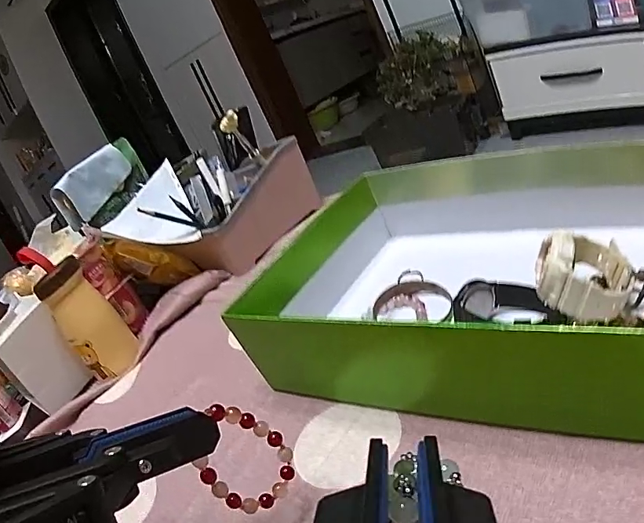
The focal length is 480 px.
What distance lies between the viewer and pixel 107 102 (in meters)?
3.71

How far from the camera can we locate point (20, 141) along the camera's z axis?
3.87m

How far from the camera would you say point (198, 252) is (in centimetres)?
60.4

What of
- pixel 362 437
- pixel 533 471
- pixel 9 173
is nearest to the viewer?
pixel 533 471

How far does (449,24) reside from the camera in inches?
75.74

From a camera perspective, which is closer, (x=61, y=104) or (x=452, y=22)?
(x=452, y=22)

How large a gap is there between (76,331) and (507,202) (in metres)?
0.46

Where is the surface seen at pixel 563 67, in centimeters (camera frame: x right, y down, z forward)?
(83.5, -74.3, 150.5)

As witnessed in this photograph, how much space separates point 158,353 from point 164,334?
3.6cm

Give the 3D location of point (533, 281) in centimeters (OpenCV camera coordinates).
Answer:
(15.1, 1.2, 32.4)

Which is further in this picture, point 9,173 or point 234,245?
point 9,173

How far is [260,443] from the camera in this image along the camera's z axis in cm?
31.4

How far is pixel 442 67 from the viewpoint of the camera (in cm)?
189.5

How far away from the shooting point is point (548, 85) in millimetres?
1583

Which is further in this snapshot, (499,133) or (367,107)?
(367,107)

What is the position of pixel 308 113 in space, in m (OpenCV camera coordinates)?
(-0.115, -1.022, 3.236)

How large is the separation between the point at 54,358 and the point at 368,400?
1.396 ft

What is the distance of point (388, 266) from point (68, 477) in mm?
343

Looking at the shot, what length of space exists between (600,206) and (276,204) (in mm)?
392

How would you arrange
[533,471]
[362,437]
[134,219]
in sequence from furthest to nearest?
[134,219] → [362,437] → [533,471]

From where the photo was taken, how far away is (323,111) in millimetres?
3351

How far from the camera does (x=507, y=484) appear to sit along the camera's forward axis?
0.20 metres

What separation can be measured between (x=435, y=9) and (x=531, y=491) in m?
2.16
